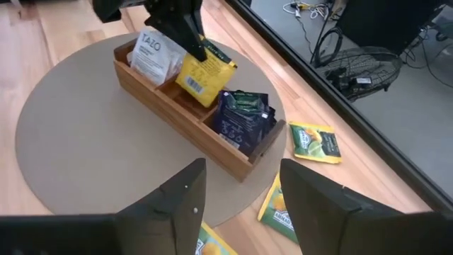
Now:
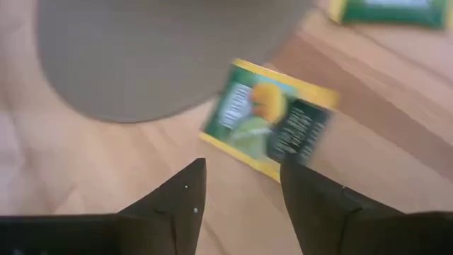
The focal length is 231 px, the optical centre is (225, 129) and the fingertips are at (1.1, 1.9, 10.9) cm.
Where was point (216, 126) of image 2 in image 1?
out of view
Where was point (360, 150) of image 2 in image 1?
out of view
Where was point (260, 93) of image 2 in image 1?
[208, 249]
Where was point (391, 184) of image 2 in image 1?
out of view
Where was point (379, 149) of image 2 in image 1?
out of view
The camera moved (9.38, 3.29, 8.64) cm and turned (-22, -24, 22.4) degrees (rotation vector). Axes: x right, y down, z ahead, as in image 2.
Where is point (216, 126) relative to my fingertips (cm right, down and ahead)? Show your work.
Match in image 1: out of view, so can't triangulate
Depth by eye ≈ 17.1 cm
Right of the camera = (x − centre x) × depth ÷ focal length = (216 − 225) × 17.1 ÷ 231 = -0.7 cm
Down from the camera = (y − centre y) × depth ÷ focal length = (126 − 129) × 17.1 ÷ 231 = -0.2 cm
From the fingertips = (right, down, depth) − fingertips = (-0.7, -0.2, 17.1) − (1.1, 1.9, 10.9) = (-1.8, -2.1, 6.2) cm
Between the fingers? no
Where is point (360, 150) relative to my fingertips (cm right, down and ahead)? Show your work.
Match in image 1: out of view, so can't triangulate
Depth by eye ≈ 13.5 cm
Right of the camera = (x − centre x) × depth ÷ focal length = (360 − 225) × 13.5 ÷ 231 = 7.9 cm
Down from the camera = (y − centre y) × depth ÷ focal length = (150 − 129) × 13.5 ÷ 231 = 1.2 cm
From the fingertips = (right, down, depth) − fingertips = (7.9, 1.2, 13.5) − (1.1, 1.9, 10.9) = (6.8, -0.7, 2.6) cm
Between the fingers? no
